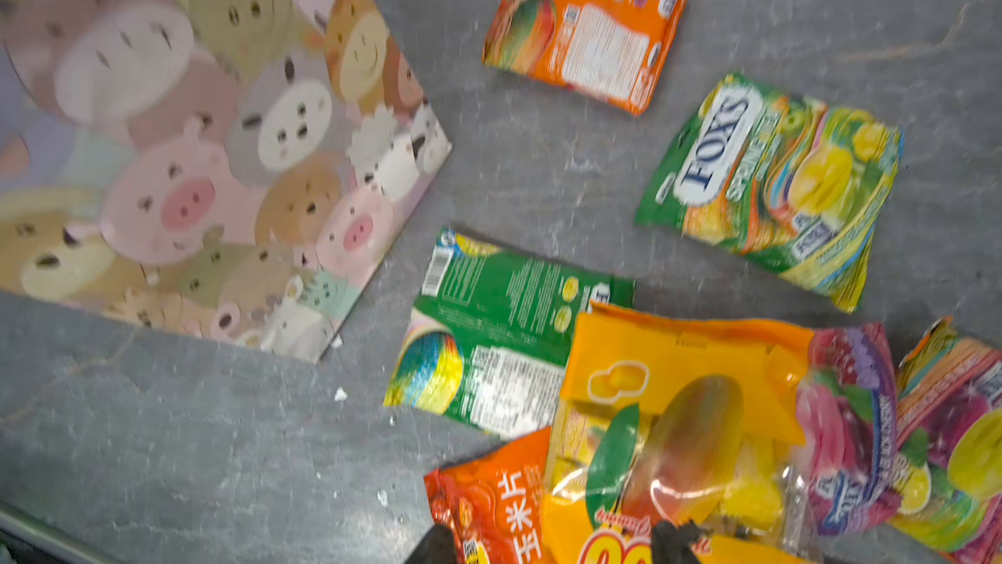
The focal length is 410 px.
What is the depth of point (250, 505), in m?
0.319
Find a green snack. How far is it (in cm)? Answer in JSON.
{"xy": [483, 357], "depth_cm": 28.8}
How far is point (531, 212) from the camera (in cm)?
33.8
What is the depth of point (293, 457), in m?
0.323
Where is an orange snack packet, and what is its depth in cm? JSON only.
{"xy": [583, 31], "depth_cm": 33.3}
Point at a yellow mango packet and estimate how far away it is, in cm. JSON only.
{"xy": [678, 437], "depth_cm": 19.6}
